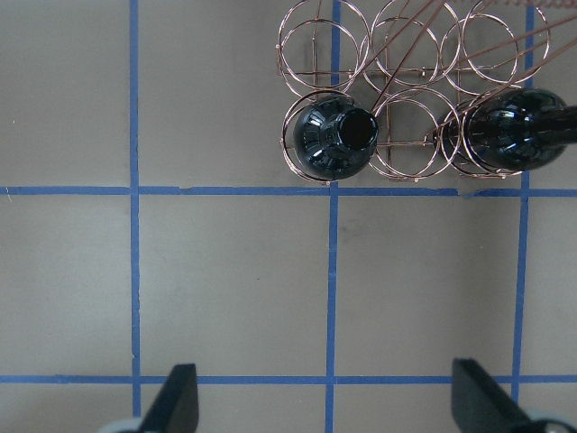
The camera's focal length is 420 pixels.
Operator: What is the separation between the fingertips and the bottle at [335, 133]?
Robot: approx 15.4 centimeters
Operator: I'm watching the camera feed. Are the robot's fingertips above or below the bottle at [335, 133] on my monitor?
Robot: below
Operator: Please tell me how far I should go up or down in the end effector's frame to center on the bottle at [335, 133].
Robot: up: 10.2 centimeters
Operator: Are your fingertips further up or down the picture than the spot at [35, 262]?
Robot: down
